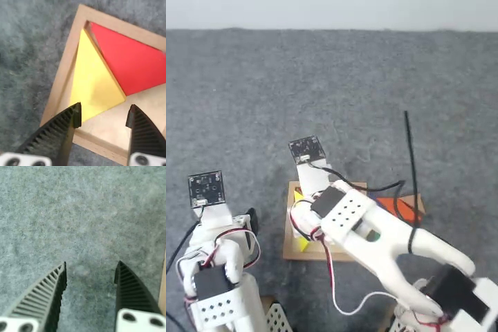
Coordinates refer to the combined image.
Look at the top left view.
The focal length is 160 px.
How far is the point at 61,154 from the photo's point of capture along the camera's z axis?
8.3 cm

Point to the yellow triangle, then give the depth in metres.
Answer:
(92, 83), 0.135 metres

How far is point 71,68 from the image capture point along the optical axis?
14.2 cm

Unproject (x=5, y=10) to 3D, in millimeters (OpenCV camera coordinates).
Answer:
(-68, -63, 139)

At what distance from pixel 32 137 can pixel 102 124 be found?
0.262ft

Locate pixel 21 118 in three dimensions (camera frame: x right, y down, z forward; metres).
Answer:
(-0.065, 0.037, 0.168)

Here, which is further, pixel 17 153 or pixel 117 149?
pixel 117 149

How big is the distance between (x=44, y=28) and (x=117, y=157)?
13.6 cm

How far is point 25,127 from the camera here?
0.169m

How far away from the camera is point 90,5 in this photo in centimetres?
12.8

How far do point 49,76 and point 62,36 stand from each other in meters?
0.041

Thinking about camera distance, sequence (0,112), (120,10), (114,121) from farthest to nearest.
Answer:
(0,112), (114,121), (120,10)

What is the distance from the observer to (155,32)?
0.124 metres

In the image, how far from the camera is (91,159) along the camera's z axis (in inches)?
6.47

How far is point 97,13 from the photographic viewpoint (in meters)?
0.124

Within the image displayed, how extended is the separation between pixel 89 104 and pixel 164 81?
6.5 centimetres

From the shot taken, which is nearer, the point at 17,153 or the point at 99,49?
the point at 17,153

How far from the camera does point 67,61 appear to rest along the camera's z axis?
0.138 m
